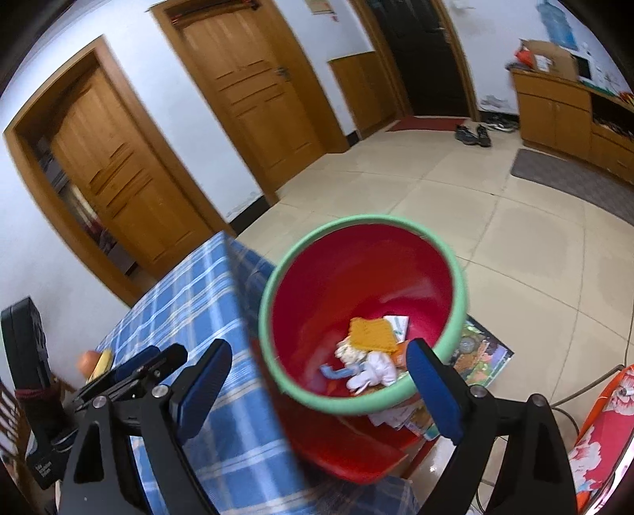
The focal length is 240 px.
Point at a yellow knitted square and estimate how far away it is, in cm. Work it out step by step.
Position in the image: (373, 334)
Edges: (348, 332), (396, 337)
Size in the image = √((396 - 348)² + (337 - 332)²) = 48 px
Physical size ≈ 8.7 cm
Distance = focal length · physical size / size in the image = 240 · 8.7 / 48 = 43.5 cm
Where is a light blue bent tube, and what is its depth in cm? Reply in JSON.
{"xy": [337, 372], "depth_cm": 39.3}
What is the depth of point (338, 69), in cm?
161.3
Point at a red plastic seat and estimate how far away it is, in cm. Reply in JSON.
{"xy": [349, 448], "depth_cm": 23.1}
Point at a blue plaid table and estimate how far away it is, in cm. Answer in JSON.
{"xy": [190, 301], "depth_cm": 34.0}
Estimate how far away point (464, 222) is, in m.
0.922
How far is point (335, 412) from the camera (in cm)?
18.9
